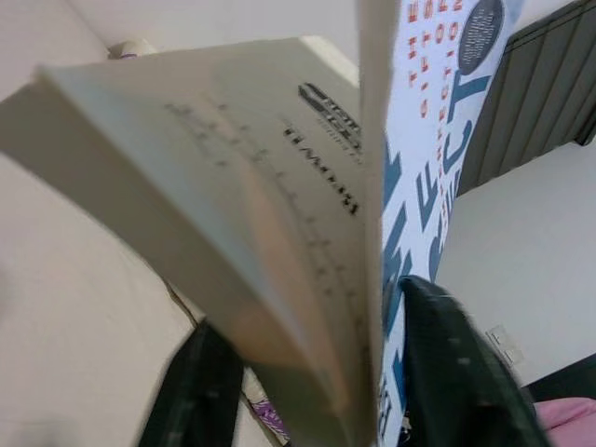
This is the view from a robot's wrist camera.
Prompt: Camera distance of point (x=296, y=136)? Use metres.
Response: 0.122

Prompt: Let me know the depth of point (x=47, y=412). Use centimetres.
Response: 28.5

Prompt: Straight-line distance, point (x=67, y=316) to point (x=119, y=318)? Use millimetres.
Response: 80

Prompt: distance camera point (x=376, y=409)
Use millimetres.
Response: 86

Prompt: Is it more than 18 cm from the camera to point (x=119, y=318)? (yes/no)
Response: Yes

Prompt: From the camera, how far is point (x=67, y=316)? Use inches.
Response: 13.8

